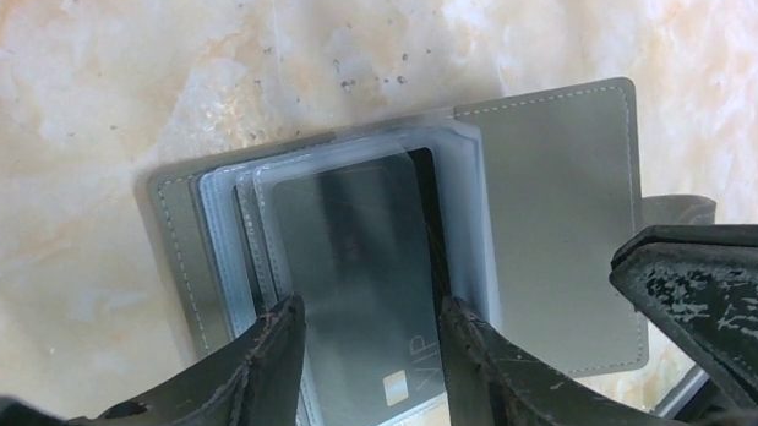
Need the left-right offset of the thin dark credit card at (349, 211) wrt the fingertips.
left: 0.006 m
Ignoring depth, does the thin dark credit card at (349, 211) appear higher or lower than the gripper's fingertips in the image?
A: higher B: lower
A
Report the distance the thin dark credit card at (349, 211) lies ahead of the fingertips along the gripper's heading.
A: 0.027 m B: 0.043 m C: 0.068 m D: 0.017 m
A
